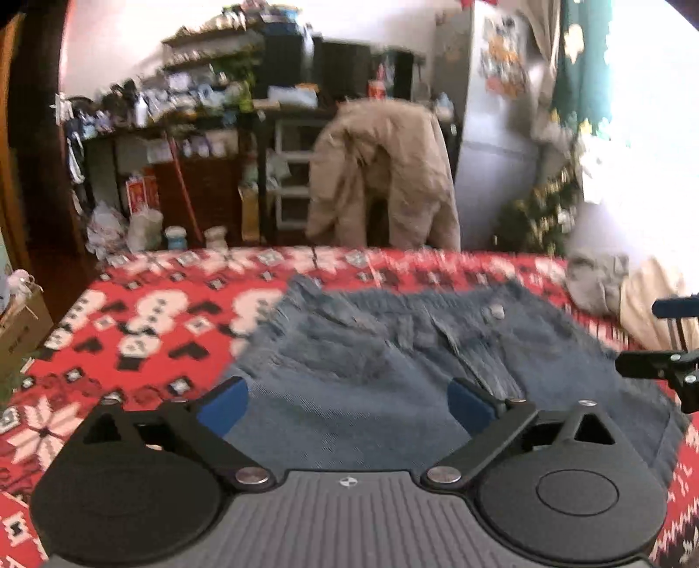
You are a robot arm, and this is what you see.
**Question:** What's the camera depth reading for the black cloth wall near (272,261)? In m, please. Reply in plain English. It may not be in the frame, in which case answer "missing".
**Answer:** missing

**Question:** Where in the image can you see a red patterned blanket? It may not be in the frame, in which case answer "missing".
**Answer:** (144,323)

